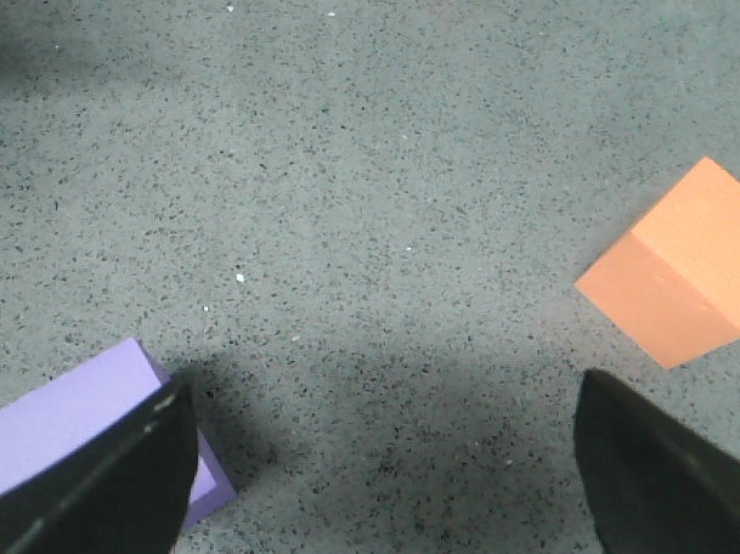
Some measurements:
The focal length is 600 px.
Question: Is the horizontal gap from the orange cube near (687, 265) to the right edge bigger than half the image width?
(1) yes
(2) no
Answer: 2

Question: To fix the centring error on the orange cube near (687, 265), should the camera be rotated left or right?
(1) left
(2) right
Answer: 2

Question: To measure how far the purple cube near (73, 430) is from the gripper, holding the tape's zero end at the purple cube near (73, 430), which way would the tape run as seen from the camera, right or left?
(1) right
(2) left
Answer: 1

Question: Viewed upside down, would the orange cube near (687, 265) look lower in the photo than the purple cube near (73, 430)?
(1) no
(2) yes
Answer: 2

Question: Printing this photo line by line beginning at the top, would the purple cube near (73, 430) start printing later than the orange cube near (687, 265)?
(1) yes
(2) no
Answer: 1

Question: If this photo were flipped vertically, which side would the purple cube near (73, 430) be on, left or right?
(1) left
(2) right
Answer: 1

